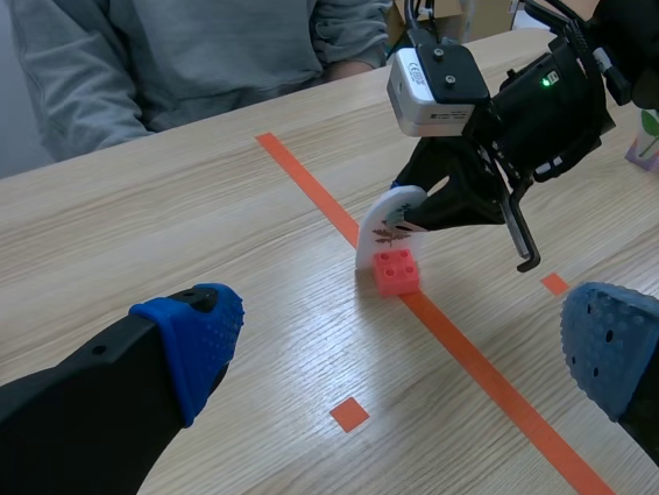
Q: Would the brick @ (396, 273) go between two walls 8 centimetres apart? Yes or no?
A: Yes.
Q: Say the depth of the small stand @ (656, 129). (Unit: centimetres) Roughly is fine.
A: Close to 48 centimetres.
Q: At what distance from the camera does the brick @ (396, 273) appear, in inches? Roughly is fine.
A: It's roughly 15 inches from the lens.
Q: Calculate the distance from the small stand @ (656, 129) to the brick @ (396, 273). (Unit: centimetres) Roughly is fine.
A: It comes to 34 centimetres.
